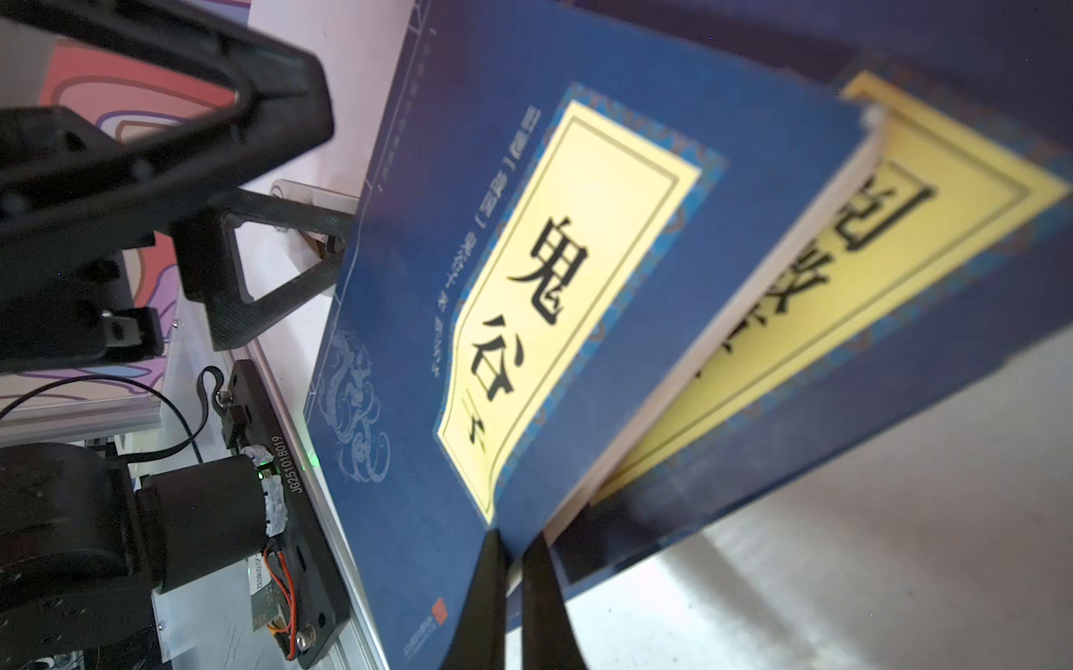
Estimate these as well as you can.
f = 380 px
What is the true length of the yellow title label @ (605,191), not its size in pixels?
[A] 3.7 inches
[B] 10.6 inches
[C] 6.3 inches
A
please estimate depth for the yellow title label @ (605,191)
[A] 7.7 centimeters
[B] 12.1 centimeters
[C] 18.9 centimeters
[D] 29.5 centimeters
A
